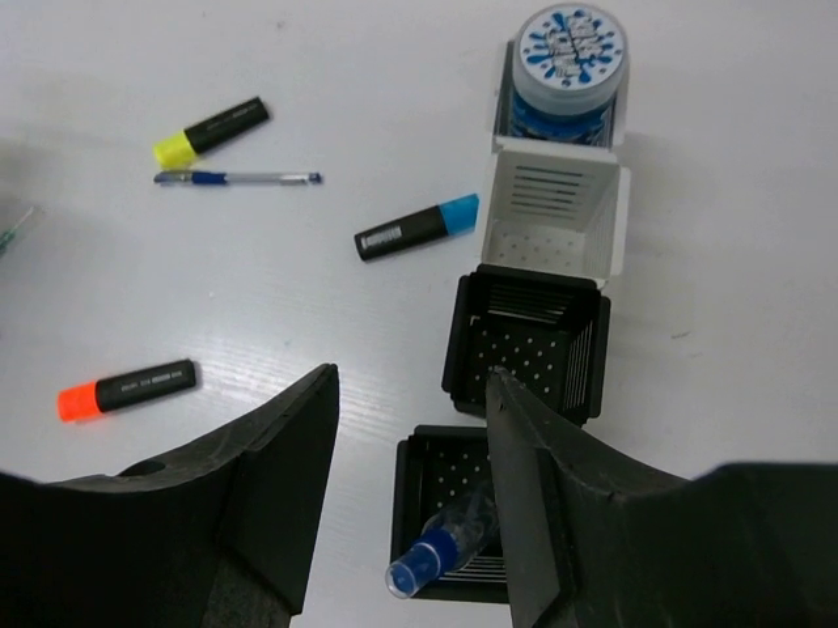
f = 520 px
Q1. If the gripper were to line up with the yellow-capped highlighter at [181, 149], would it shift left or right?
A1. left

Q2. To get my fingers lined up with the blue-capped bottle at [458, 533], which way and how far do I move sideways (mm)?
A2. right 21 millimeters

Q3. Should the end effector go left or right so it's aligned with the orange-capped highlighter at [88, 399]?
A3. left

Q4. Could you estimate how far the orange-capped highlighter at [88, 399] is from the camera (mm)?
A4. approximately 390 millimeters

